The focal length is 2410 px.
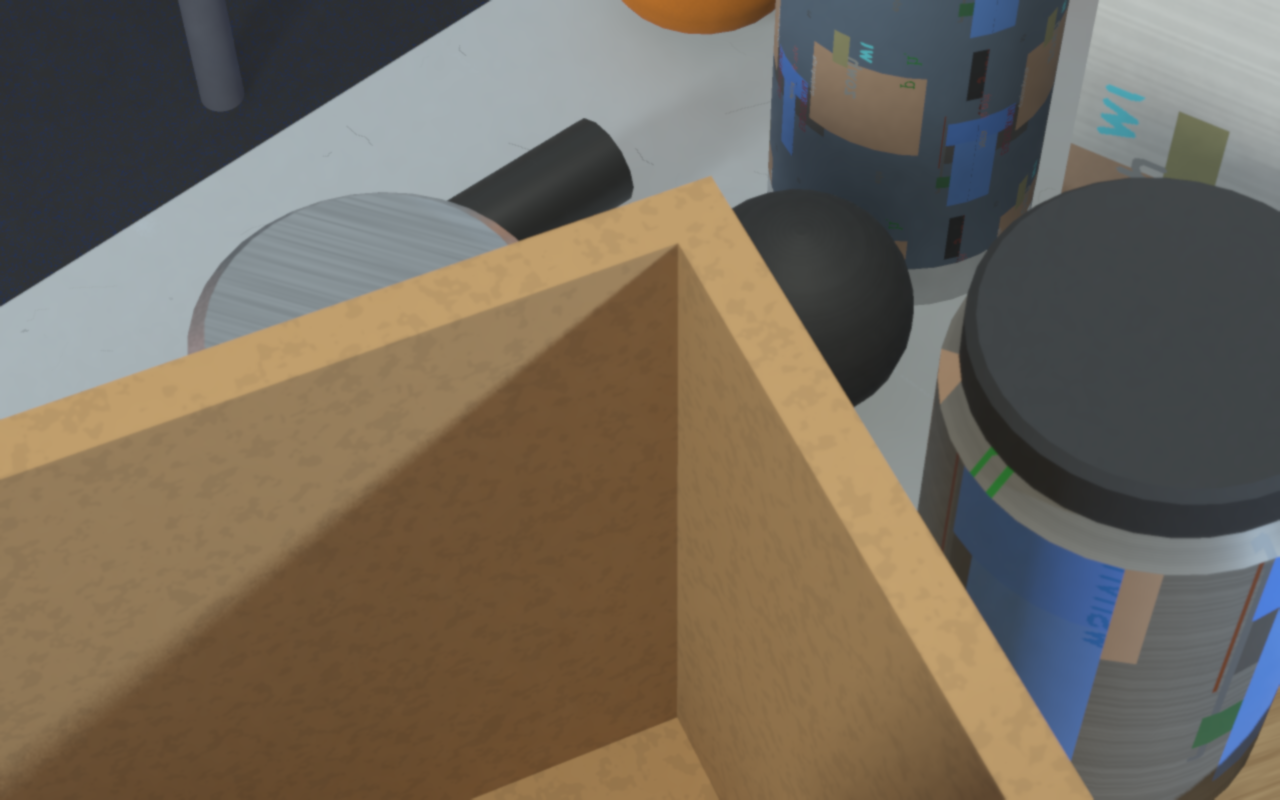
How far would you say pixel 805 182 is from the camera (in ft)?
1.970

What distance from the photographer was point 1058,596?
451 millimetres

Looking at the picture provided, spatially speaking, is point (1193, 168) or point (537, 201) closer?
point (1193, 168)

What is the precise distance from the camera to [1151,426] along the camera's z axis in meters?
0.430

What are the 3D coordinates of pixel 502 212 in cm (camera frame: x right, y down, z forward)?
(-3.5, -4.7, 60.9)

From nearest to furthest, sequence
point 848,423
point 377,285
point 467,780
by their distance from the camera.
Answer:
1. point 848,423
2. point 377,285
3. point 467,780

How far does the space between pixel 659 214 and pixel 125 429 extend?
0.318ft

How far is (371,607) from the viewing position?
1.497 feet

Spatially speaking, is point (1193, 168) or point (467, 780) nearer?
point (1193, 168)

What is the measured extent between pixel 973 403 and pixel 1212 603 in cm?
5.7

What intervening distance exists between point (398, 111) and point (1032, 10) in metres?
0.195

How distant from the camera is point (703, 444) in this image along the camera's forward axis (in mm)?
440

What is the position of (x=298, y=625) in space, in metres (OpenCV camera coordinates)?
(-0.064, 0.042, 0.451)

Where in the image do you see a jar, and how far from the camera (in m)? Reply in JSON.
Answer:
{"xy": [1123, 474], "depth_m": 0.424}

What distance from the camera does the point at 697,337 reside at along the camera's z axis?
419 mm

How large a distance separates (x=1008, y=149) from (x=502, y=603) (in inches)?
7.39

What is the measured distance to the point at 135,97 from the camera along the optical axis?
61.18 inches

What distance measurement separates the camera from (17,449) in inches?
15.19
